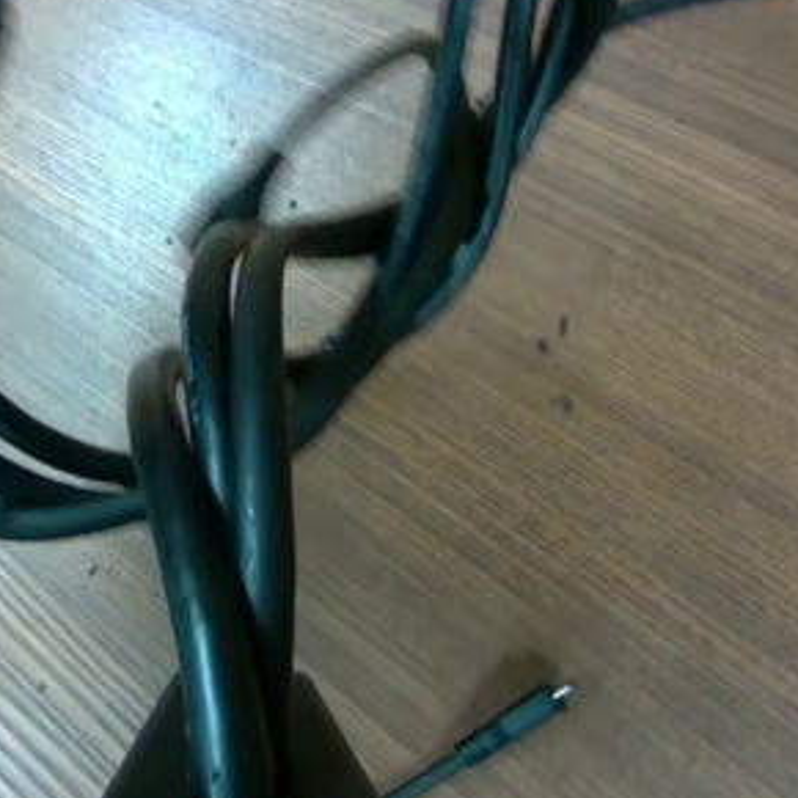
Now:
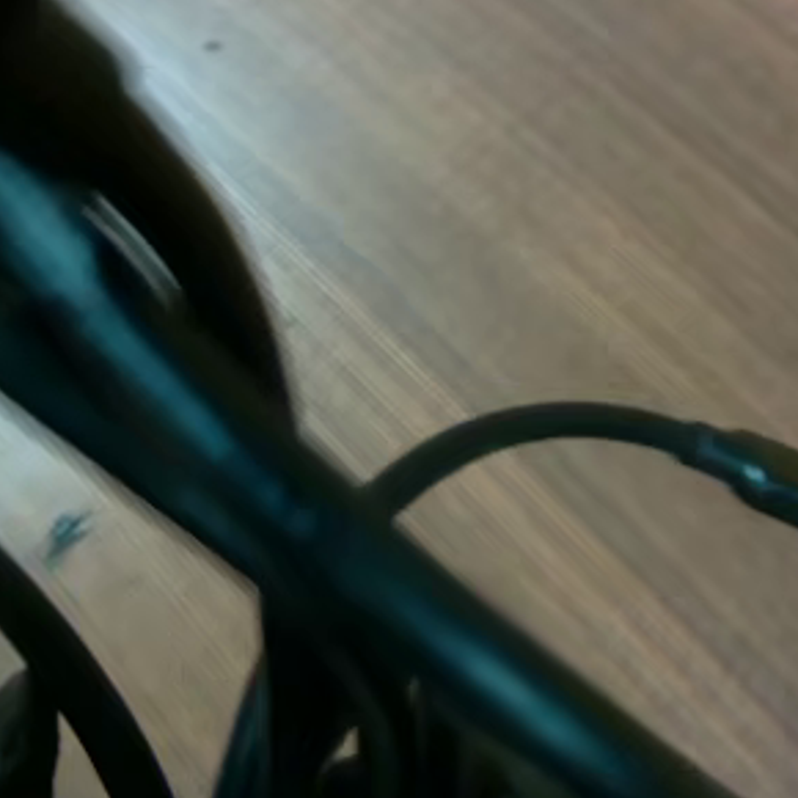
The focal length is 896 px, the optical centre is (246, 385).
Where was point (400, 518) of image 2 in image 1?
hidden
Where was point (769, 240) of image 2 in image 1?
out of view
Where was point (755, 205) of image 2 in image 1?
out of view
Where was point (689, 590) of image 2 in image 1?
out of view
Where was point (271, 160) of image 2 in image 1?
out of view
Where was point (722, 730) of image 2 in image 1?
out of view
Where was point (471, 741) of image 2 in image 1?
on the gripper
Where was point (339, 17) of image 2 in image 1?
out of view
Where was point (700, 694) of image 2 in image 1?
out of view
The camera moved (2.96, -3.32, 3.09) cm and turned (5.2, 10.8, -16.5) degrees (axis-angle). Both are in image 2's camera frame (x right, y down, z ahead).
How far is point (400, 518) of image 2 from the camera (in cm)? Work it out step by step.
Same point in image 1: hidden, so can't triangulate
Depth ≈ 30.0 cm
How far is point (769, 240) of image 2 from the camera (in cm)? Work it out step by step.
Same point in image 1: out of view, so can't triangulate
Depth ≈ 32.3 cm
